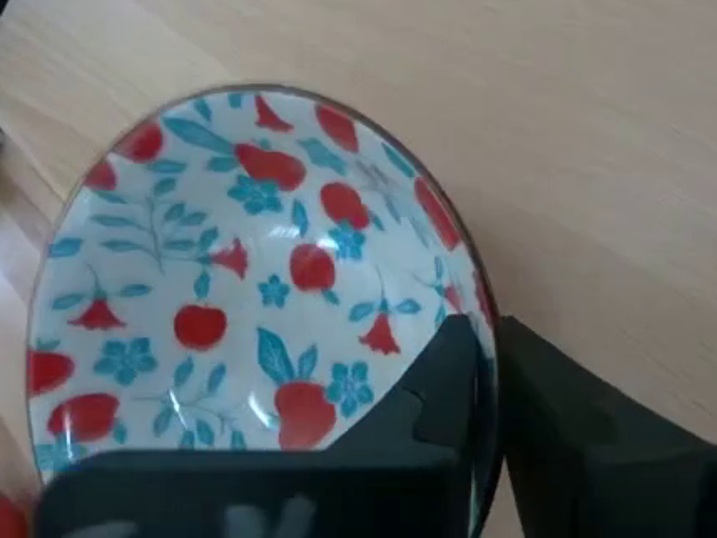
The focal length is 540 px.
Question: Identify whether the top floral bowl at 263,269 is left or right of the gripper in the image.
Answer: left

